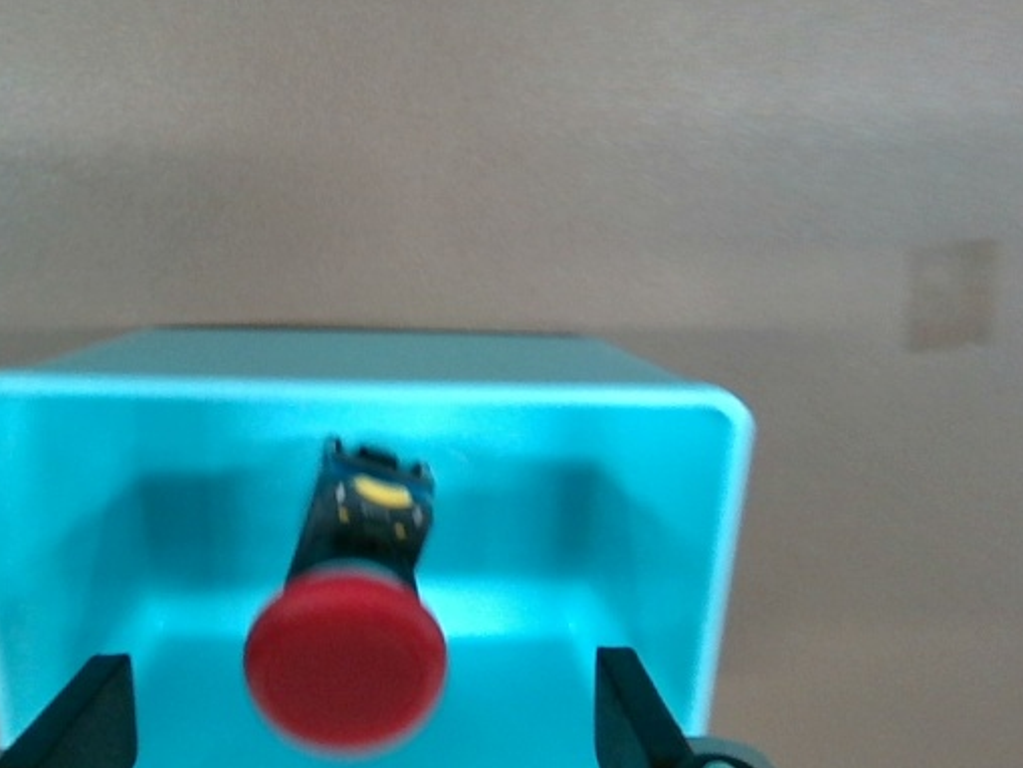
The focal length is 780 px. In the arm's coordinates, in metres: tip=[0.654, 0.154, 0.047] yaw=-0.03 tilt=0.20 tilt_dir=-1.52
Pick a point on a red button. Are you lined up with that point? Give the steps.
Red button: pixel (348, 650)
Going straight down, the gripper lands at: (369, 669)
Gap right in the image: about -0.003 m
Gap up in the image: about 0.019 m
Image right, in the arm's axes = (cos(yaw), sin(yaw)) = (cos(-0.03), sin(-0.03)) = (1.000, -0.030)
Image up, in the arm's axes = (-sin(yaw), cos(yaw)) = (0.030, 1.000)
Move = gap right * image right + gap up * image up = -0.003 * (1.000, -0.030) + 0.019 * (0.030, 1.000) = (-0.002, 0.019) m
New position = tip + move = (0.654, 0.154) + (-0.002, 0.019) = (0.652, 0.173) m
Distance to move = sqrt((-0.002)^2 + 0.019^2) = 0.019 m
Lined up (within 0.02 m)? 0.019 < 0.02, so yes
